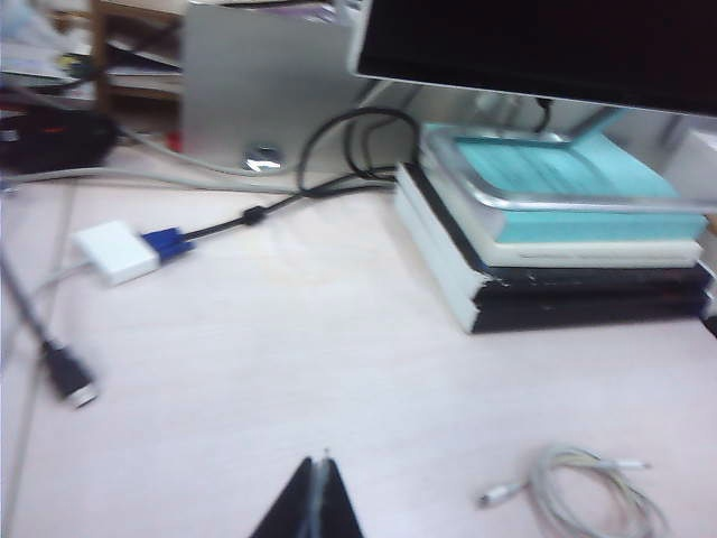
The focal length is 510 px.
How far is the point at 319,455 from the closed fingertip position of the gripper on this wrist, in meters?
0.248

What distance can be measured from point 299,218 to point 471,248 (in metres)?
0.183

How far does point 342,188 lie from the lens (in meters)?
0.594

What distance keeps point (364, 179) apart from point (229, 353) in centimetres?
30.8

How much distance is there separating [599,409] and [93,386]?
376 millimetres

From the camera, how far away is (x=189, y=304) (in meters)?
0.404

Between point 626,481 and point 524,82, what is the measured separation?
12.30 inches

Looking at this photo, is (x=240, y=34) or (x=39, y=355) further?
(x=240, y=34)

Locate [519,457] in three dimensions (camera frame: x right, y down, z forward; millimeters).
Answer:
(107, 132, 361)

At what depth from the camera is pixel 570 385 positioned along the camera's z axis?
0.429m

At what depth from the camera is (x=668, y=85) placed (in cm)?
46.2

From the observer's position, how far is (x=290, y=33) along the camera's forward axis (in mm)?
504

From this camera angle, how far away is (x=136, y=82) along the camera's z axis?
1.809ft

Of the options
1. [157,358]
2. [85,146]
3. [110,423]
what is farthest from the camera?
[85,146]

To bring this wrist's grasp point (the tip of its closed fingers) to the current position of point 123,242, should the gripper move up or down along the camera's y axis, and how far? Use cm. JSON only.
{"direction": "up", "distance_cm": 6.1}

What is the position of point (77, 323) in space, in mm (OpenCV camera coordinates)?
(-207, 38, 366)

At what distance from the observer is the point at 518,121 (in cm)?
59.3

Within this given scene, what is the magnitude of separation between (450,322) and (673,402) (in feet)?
0.660

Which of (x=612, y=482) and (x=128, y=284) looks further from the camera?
(x=128, y=284)

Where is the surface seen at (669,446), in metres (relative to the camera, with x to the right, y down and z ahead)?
(0.236, 0.138, 0.400)

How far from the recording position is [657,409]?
42.9 cm

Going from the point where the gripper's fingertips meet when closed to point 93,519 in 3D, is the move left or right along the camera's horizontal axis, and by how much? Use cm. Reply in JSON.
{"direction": "left", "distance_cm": 13.6}

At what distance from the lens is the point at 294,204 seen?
1.806 ft

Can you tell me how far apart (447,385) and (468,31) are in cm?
26.5

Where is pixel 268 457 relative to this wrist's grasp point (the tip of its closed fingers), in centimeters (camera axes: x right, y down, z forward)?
(-5.3, 8.0, 22.5)

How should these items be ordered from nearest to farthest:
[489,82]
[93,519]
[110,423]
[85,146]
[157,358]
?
1. [93,519]
2. [110,423]
3. [157,358]
4. [489,82]
5. [85,146]

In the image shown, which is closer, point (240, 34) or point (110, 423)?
point (110, 423)
